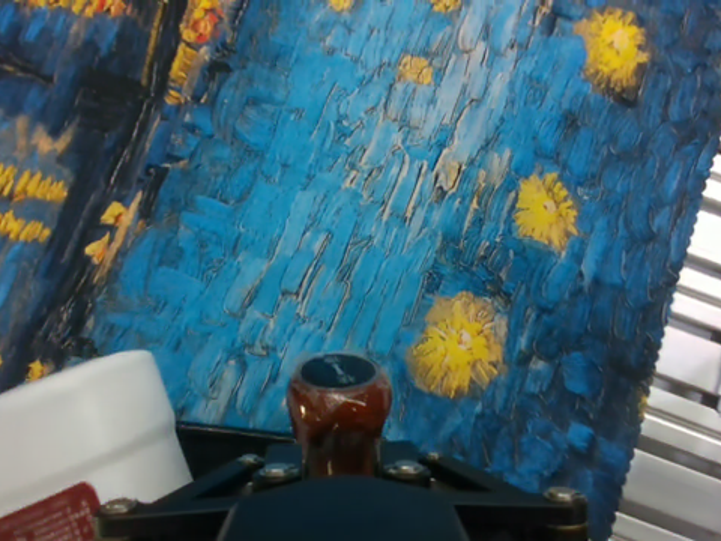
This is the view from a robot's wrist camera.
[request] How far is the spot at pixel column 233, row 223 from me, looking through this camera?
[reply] 0.431 meters
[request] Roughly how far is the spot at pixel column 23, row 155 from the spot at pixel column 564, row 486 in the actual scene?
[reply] 0.395 meters
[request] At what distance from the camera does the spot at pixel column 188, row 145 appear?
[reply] 0.436 meters
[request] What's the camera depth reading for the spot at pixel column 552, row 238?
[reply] 0.432 meters
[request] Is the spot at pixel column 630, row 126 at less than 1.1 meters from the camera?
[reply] yes
